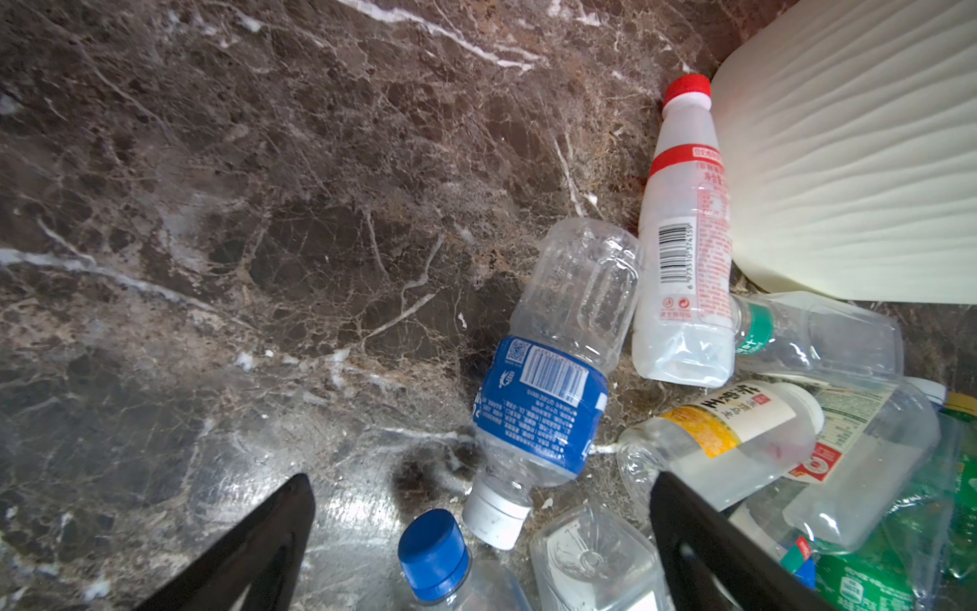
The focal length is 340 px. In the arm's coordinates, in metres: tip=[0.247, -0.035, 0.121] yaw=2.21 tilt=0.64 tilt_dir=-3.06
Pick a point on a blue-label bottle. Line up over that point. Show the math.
Blue-label bottle: pixel (550, 380)
Spot straight below the gripper: (410, 403)
Offset right in the picture ≈ 0.055 m
Offset up in the picture ≈ 0.017 m
Picture right, in the arm's axes = (cos(yaw), sin(yaw)) = (cos(2.21), sin(2.21)) = (-0.597, 0.803)
Picture up, in the arm's axes = (-sin(yaw), cos(yaw)) = (-0.803, -0.597)
Move = offset right × picture right + offset up × picture up = 0.055 × (-0.597, 0.803) + 0.017 × (-0.803, -0.597) = (-0.046, 0.034) m
Target = tip + move = (0.247, -0.035) + (-0.046, 0.034) = (0.201, -0.001) m
Length of the move = √((-0.046)² + 0.034²) = 0.057 m
Lined up already (within 0.02 m)? 0.057 ≥ 0.02, so no
